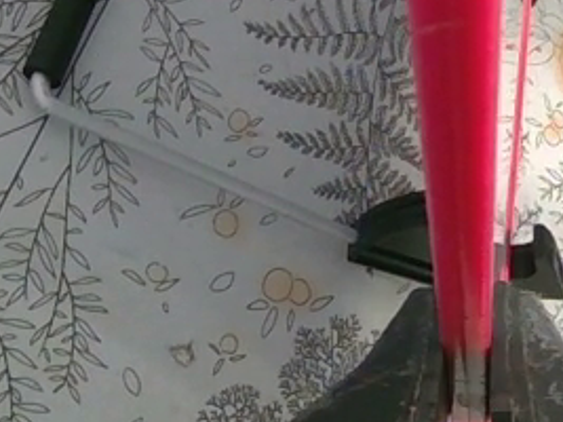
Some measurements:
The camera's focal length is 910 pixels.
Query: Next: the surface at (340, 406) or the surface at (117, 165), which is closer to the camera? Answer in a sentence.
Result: Between the surface at (340, 406) and the surface at (117, 165), the lens is nearest to the surface at (340, 406).
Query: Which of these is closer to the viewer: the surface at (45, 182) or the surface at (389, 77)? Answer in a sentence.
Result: Of the surface at (45, 182) and the surface at (389, 77), the one in front from the camera's view is the surface at (45, 182).
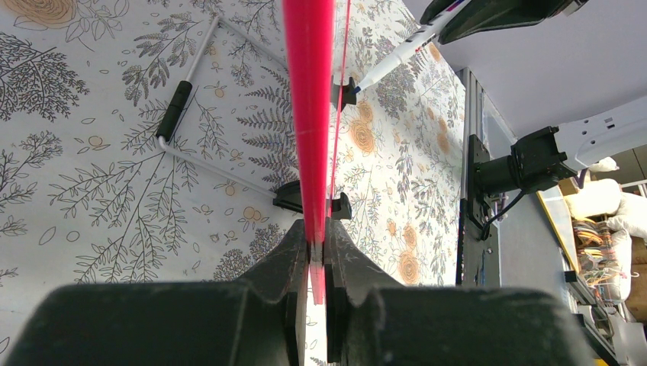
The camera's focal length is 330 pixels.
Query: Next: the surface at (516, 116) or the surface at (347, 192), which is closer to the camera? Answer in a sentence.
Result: Between the surface at (516, 116) and the surface at (347, 192), the lens is nearest to the surface at (347, 192).
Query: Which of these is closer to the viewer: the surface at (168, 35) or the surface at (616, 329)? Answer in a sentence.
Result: Of the surface at (168, 35) and the surface at (616, 329), the one in front from the camera's view is the surface at (168, 35).
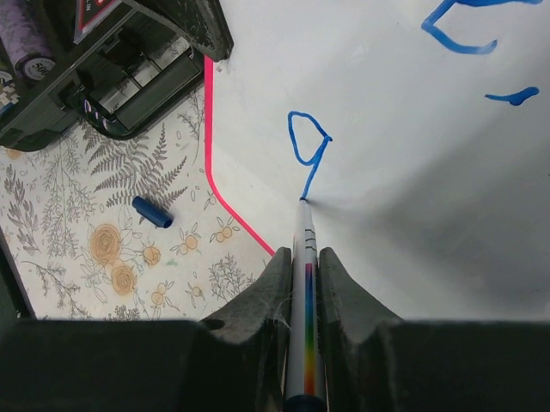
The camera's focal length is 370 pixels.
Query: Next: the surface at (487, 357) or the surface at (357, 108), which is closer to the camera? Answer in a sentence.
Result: Between the surface at (487, 357) and the surface at (357, 108), the lens is nearest to the surface at (487, 357).
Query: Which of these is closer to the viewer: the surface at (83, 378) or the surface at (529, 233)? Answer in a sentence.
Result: Of the surface at (83, 378) and the surface at (529, 233), the one in front from the camera's view is the surface at (83, 378).
